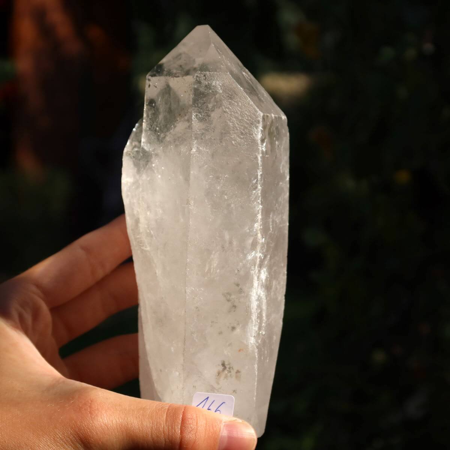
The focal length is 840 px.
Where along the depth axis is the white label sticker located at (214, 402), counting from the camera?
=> 308 millimetres
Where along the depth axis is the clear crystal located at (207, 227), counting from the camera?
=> 304 millimetres
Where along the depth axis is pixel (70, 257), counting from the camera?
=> 370 millimetres
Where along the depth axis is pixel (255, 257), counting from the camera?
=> 306 millimetres
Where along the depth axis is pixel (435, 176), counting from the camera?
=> 420 millimetres
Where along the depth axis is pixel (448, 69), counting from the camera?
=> 413 millimetres
